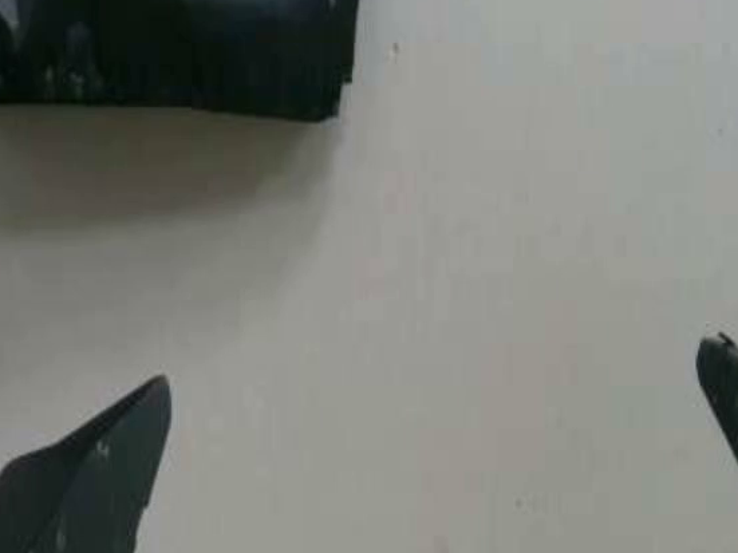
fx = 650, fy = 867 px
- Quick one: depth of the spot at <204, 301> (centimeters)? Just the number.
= 51.8
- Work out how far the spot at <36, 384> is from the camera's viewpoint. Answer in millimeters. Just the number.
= 538
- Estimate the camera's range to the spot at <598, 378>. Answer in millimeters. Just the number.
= 513
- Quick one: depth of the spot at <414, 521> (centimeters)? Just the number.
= 55.1
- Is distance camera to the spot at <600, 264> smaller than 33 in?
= yes
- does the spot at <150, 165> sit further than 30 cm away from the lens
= yes
